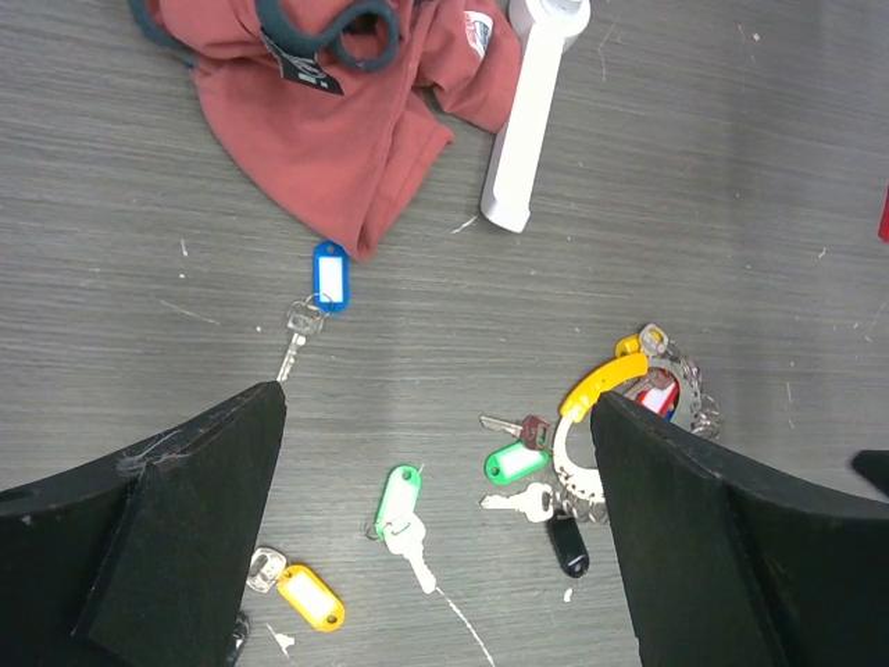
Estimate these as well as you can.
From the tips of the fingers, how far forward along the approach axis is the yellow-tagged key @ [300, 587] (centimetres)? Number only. 0.6
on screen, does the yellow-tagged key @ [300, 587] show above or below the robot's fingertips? below
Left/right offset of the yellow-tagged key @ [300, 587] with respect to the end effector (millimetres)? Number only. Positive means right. -83
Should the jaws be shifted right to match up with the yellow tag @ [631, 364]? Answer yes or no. yes
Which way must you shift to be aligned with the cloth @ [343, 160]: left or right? left
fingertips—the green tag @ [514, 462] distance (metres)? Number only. 0.240
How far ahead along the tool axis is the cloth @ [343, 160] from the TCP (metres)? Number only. 0.220
